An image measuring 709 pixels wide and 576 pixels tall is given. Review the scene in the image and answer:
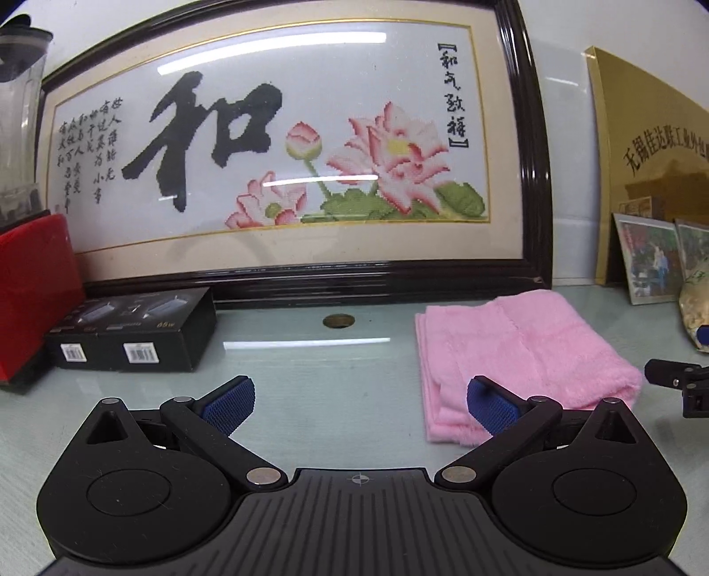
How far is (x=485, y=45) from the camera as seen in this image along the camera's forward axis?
0.332 m

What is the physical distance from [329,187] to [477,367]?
0.265 metres

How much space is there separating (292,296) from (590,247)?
1.580ft

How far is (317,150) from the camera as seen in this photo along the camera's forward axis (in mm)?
369

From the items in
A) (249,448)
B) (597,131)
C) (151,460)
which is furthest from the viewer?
(597,131)

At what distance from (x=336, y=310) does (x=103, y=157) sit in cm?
43.1

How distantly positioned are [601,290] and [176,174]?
0.643 metres

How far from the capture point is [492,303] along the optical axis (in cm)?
31.2

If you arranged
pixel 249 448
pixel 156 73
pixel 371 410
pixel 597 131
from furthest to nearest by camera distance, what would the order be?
pixel 597 131, pixel 156 73, pixel 371 410, pixel 249 448

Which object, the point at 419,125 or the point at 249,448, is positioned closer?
the point at 249,448

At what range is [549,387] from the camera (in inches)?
7.96

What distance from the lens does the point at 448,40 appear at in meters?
0.333

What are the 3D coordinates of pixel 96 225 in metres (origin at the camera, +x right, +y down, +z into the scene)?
(-0.404, -0.114, 0.375)

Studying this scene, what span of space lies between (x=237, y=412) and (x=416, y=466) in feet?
0.417

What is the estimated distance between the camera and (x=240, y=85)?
0.344m

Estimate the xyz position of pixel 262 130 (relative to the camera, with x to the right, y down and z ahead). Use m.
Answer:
(-0.124, -0.211, 0.361)

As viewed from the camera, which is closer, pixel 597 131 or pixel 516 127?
pixel 516 127

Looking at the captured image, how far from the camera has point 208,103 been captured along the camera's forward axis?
1.141 feet

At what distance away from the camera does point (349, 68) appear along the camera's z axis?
343 millimetres

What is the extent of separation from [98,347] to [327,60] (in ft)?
1.404

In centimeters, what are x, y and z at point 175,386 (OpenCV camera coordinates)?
(-17.1, 7.9, 26.2)

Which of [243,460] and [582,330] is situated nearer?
[243,460]

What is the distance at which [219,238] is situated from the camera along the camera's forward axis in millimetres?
387
